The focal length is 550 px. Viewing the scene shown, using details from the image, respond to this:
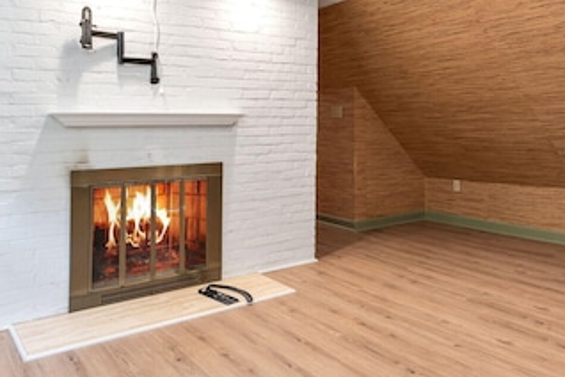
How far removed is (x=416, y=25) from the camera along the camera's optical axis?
4.66 m

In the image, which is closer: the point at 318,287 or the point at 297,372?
the point at 297,372

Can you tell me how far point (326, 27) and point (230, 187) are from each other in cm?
222

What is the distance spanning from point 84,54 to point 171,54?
61 centimetres

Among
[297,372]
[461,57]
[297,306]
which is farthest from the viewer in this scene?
[461,57]

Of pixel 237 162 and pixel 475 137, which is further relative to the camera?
pixel 475 137

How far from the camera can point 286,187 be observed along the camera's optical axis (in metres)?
4.80

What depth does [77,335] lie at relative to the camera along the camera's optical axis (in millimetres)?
3514

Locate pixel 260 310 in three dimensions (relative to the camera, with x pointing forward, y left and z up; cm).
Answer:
(388, 14, -79)

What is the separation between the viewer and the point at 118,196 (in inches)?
159

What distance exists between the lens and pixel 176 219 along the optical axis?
14.1ft

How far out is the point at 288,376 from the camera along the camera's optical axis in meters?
2.95

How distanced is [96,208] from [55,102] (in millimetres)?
780

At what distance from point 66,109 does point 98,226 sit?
837 mm

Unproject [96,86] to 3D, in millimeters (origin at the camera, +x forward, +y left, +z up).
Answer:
(3814, 1254, 707)

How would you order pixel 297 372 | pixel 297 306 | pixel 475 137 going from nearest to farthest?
pixel 297 372 → pixel 297 306 → pixel 475 137

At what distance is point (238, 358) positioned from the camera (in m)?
3.17

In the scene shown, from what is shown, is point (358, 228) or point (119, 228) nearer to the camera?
point (119, 228)

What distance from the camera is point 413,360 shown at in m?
3.08

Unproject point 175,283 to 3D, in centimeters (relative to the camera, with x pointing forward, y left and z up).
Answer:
(431, 78, -68)

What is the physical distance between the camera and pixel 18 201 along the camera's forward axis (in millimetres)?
3645

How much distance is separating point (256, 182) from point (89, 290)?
57.3 inches

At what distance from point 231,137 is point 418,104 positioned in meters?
2.31
